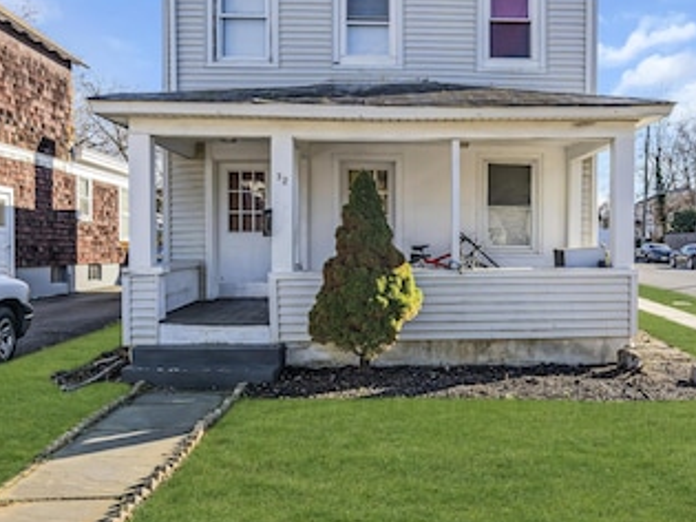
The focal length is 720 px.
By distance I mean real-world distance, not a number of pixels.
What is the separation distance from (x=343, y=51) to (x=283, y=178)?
3692 mm

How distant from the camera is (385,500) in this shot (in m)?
4.55

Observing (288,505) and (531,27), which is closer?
(288,505)

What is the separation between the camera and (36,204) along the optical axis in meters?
18.2

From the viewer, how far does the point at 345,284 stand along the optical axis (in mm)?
8020

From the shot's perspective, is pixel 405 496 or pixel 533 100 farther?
pixel 533 100

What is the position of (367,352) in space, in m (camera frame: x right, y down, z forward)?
(0.24, 1.04, 8.11)

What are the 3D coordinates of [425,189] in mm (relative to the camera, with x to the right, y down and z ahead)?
(1263, -1152, 11408)

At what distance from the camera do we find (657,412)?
6642 mm

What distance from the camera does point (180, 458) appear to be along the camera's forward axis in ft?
18.3

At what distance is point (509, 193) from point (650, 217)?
2548 inches

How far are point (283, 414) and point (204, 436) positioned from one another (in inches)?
36.7

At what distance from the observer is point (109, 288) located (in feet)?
73.3

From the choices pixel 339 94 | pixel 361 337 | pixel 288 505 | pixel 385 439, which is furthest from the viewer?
pixel 339 94

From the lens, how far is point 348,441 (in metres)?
5.95

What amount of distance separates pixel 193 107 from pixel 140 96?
0.96m

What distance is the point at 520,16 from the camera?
11.8m

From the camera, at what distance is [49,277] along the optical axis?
18.7 m

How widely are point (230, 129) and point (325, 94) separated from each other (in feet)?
5.34

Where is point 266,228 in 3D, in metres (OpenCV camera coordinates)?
(-1.14, -0.46, 10.48)

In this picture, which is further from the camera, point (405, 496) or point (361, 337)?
point (361, 337)

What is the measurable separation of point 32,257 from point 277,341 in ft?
36.4

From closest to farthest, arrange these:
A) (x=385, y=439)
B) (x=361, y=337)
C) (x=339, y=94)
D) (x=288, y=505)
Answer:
(x=288, y=505) → (x=385, y=439) → (x=361, y=337) → (x=339, y=94)
